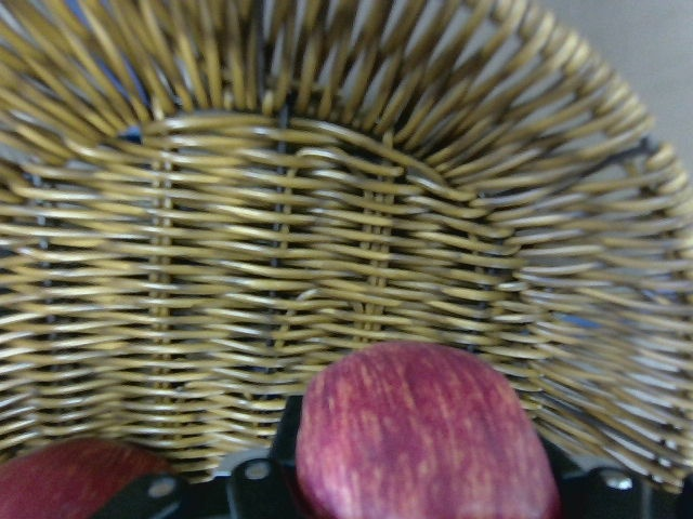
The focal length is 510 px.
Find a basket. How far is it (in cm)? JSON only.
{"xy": [258, 189], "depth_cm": 15.0}
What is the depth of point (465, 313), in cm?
17.1
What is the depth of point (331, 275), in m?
0.16
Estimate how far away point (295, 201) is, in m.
0.15
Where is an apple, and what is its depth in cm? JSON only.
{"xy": [415, 431], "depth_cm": 10.5}
